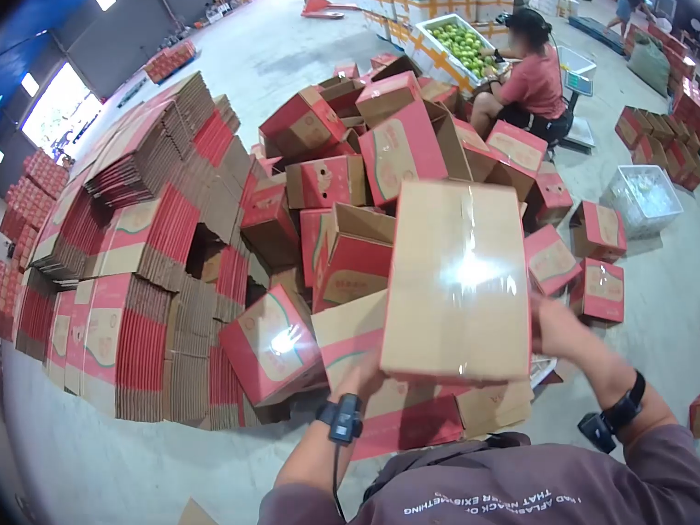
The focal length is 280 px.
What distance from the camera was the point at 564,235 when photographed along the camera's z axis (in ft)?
4.106

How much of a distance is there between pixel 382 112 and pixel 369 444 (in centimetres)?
132.0

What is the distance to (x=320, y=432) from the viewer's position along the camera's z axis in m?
0.349

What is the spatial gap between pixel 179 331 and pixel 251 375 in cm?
24.7

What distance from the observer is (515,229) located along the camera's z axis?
32.4 cm

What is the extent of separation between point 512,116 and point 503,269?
1.490 metres

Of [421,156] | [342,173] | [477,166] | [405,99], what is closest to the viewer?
[421,156]

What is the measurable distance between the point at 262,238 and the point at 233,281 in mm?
220

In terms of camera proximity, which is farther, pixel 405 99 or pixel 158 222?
pixel 405 99

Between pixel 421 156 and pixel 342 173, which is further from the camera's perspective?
pixel 342 173

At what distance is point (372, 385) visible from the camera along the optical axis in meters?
0.432

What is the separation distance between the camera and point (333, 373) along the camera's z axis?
0.607 m

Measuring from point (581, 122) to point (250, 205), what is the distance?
2.492 metres

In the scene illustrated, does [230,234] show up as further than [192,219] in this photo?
Yes

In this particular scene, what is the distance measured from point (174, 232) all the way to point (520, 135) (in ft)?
4.794

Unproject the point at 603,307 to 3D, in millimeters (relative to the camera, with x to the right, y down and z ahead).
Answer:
(1185, 217, 920)

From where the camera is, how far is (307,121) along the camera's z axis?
107.1cm

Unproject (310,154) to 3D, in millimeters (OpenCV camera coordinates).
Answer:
(-184, -485, 1207)

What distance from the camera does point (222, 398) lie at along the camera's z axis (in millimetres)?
800

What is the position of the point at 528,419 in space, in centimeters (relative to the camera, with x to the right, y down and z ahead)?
(38.5, 35.0, 46.0)

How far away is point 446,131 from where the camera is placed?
2.765ft

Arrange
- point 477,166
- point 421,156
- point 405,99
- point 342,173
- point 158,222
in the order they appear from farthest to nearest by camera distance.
1. point 405,99
2. point 477,166
3. point 342,173
4. point 421,156
5. point 158,222

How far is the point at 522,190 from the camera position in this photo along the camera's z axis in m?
1.071
